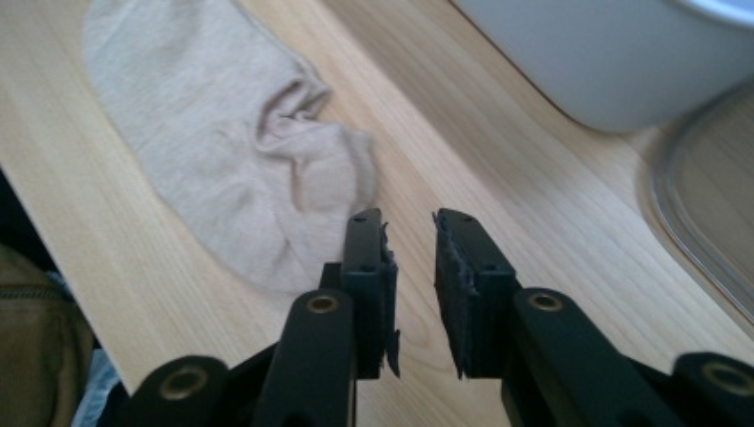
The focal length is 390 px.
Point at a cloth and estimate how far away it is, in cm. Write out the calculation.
Location: (260, 173)
Opposite edges: (154, 186), (301, 59)
Span in the image = sqrt((301 - 154)^2 + (186 - 59)^2) = 194 px
True span: about 9.1 cm
Distance = focal length * true span / span in the image = 390 * 9.1 / 194 = 18.3 cm
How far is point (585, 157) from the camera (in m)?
0.161
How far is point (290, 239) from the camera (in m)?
0.169
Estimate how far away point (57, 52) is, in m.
0.199
